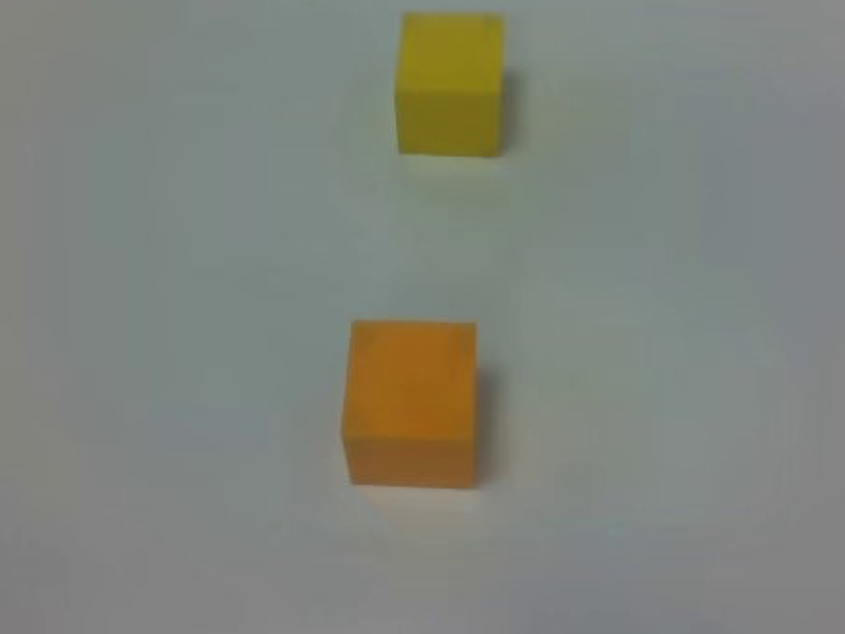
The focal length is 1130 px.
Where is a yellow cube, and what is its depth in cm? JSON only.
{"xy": [449, 66], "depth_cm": 42.6}
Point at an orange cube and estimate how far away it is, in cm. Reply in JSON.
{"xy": [412, 368], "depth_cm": 35.7}
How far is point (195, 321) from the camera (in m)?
0.41
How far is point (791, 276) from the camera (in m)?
0.41
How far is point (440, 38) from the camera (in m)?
0.43
